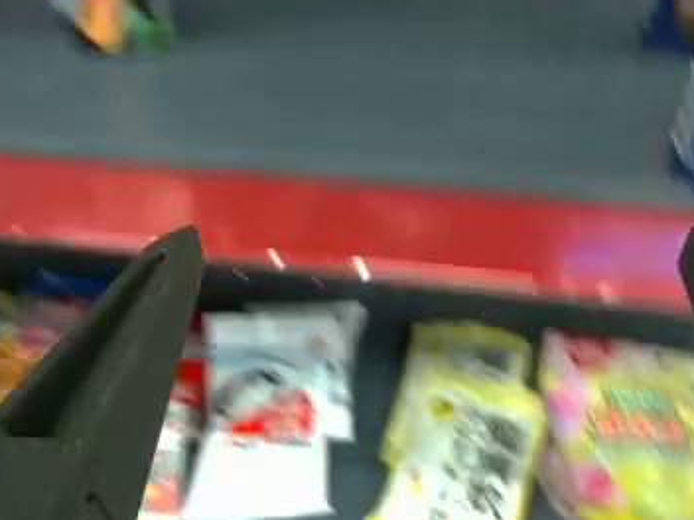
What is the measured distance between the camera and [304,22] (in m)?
0.458

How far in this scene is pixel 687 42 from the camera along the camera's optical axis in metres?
0.365

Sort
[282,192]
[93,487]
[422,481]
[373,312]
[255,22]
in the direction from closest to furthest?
[93,487], [282,192], [255,22], [422,481], [373,312]

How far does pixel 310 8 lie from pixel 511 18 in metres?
0.144

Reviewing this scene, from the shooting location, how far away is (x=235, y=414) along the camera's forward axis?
666 millimetres

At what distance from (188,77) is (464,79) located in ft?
0.533

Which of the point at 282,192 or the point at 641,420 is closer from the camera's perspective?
the point at 282,192

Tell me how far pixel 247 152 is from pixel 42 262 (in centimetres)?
65.1

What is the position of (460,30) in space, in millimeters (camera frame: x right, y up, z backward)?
(77, 154, -437)

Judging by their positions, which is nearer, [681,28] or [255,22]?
[681,28]

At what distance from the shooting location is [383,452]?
66.8 cm

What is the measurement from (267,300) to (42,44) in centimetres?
43.9

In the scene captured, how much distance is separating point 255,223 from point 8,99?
7.17 inches

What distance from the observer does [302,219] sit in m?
0.298

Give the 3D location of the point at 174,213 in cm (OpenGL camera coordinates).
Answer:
(-7.9, 2.1, -31.1)

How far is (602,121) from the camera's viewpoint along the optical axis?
32.7 centimetres

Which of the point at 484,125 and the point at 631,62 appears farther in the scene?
the point at 631,62

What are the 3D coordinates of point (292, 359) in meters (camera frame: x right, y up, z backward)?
(-0.056, -0.108, -0.702)

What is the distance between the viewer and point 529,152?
1.001ft

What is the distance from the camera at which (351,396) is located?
72.5 cm

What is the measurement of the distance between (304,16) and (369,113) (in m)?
0.159

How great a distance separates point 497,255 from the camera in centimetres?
28.3

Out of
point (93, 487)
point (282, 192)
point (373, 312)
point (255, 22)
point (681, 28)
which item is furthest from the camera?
point (373, 312)
